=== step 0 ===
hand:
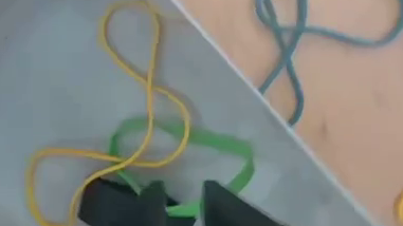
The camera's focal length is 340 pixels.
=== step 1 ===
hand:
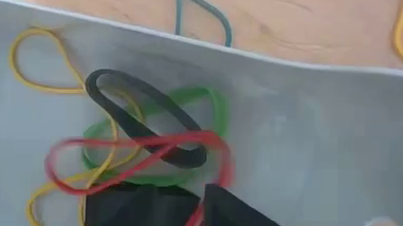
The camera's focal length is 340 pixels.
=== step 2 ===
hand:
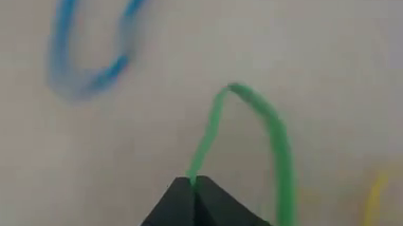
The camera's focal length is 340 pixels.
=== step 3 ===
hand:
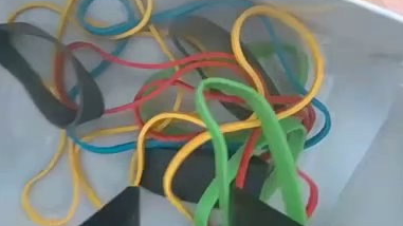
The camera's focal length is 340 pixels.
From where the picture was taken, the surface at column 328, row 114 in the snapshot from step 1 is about 16.0cm away.
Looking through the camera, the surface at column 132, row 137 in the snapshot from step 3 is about 15.4cm away.
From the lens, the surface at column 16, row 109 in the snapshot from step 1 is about 15.9cm away.
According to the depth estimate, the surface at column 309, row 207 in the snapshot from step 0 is 17.7cm from the camera.
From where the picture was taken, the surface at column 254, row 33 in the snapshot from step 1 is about 15.6cm away.
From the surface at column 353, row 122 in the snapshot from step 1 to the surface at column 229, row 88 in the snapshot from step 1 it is 5.6cm.
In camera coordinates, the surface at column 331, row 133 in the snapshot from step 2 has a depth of 12.8cm.
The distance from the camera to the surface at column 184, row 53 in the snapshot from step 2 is 13.4cm.
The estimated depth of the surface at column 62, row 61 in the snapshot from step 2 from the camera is 13.8cm.
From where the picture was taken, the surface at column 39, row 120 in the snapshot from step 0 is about 16.0cm away.
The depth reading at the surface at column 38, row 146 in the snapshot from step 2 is 13.6cm.
